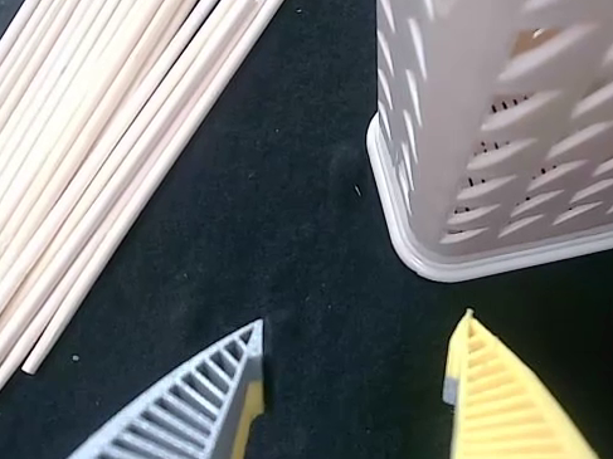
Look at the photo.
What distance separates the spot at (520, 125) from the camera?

~113mm

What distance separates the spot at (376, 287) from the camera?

~192mm

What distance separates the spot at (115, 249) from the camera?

~207mm

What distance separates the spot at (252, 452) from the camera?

~177mm

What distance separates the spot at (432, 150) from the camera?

~125mm

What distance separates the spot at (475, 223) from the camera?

~157mm

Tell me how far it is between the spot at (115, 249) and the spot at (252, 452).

~87mm

